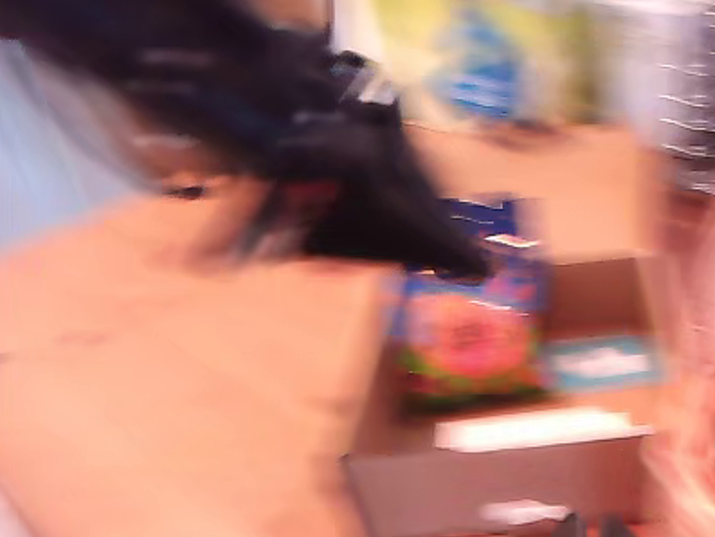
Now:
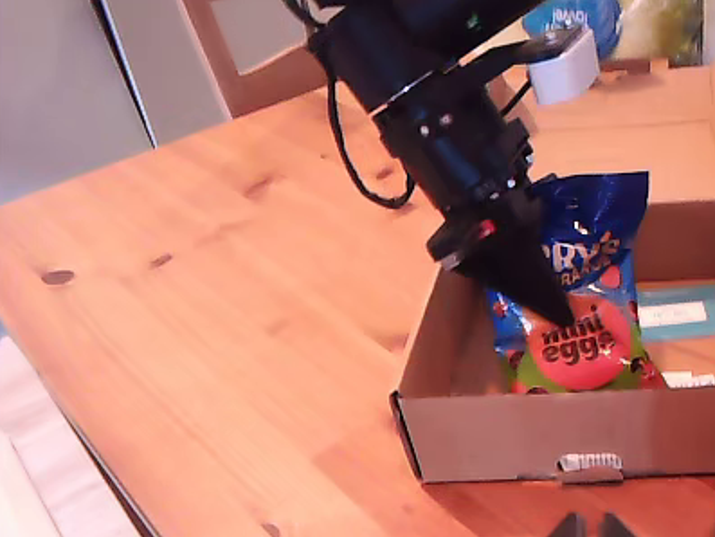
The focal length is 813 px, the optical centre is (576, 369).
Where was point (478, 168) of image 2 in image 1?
moved
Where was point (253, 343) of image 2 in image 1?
[185, 414]
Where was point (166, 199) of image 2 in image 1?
[90, 273]
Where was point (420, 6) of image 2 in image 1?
moved
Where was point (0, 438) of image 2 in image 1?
out of view
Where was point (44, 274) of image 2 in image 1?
out of view
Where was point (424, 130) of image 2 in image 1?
moved
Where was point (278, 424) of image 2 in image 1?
[214, 495]
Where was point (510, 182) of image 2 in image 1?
moved
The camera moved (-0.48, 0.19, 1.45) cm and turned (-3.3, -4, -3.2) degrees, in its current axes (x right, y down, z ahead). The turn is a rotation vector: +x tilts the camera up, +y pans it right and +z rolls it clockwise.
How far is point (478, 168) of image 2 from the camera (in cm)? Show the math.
Same point in image 1: it moved, so can't triangulate
Depth: about 40.5 cm
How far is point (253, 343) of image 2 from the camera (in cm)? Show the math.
Same point in image 1: (185, 414)
Lens distortion: small
Corrected for the turn = (185, 414) rotated by (3.3, 4, 3.2) degrees = (252, 347)
Shift in y = 347 - 343 = 4 px, too small to triangulate
Depth: about 58.1 cm
